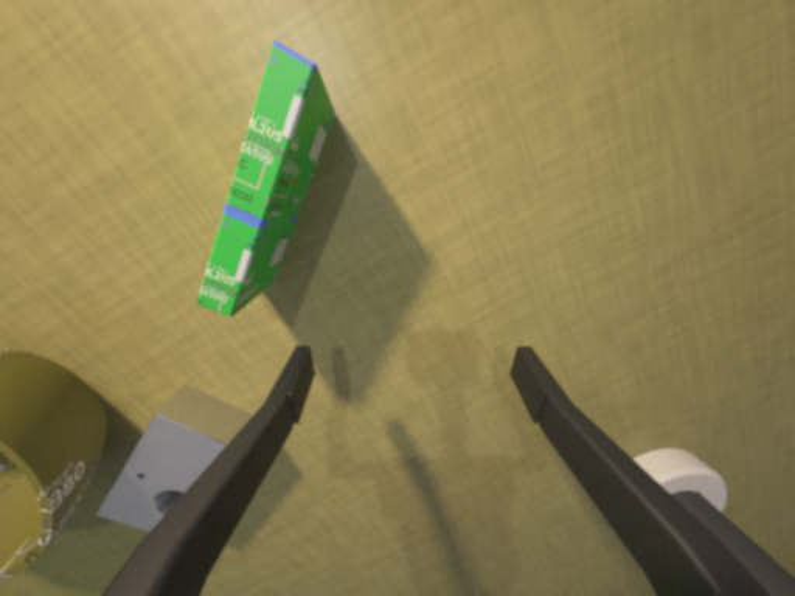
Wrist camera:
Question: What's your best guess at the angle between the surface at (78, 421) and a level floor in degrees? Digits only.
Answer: 68

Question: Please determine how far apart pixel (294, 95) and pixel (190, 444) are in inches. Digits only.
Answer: 6.9

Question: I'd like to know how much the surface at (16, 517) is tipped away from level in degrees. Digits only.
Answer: 69

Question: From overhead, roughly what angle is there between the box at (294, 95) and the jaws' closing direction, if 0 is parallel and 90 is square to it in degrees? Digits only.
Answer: 65

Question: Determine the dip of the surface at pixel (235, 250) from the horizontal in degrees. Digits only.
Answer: 0

